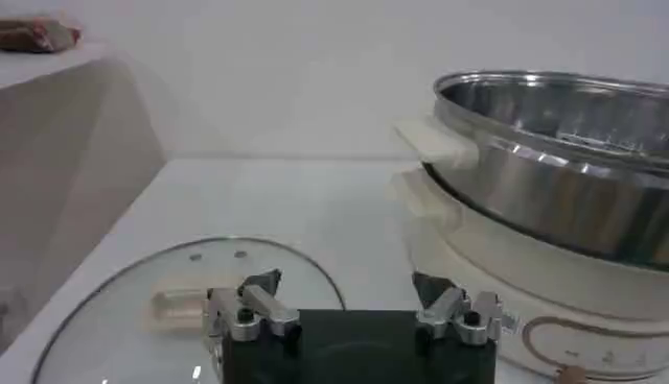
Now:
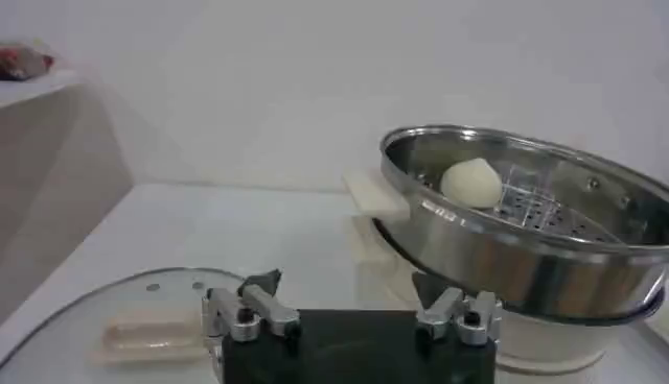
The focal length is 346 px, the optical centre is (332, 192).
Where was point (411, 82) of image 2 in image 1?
[452, 33]
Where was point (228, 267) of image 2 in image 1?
[271, 235]
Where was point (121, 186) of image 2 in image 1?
[155, 163]
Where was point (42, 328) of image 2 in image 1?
[92, 297]
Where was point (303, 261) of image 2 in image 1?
[346, 227]
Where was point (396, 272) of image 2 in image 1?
[460, 226]
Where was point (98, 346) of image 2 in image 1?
[147, 314]
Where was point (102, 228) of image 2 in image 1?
[140, 202]
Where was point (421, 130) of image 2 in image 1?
[477, 77]
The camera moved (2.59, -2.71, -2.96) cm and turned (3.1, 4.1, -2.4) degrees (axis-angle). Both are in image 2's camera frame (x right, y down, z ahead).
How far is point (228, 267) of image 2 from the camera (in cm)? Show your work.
Match in image 1: (271, 235)
Lens distortion: small
Corrected for the turn = (271, 235) rotated by (-3.1, -4.1, 2.4) degrees = (242, 252)
Disparity in y = 252 - 267 = -15 px
Pixels from centre = 252 - 192 = 60 px
Depth = (focal length × move down - pixels from centre × move ahead) / disparity = (346 × (-2.71) - 60 × (-2.96)) / (-15) = (-937.66 - (-177.6)) / (-15) = -760.06 / (-15) = 50.7 cm
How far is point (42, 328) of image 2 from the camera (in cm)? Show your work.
Match in image 1: (92, 297)
Lens distortion: small
Corrected for the turn = (92, 297) rotated by (-3.1, -4.1, 2.4) degrees = (43, 313)
Disparity in y = 313 - 328 = -15 px
Pixels from centre = 313 - 192 = 121 px
Depth = (focal length × move down - pixels from centre × move ahead) / disparity = (346 × (-2.71) - 121 × (-2.96)) / (-15) = (-937.66 - (-358.16)) / (-15) = -579.5 / (-15) = 38.6 cm
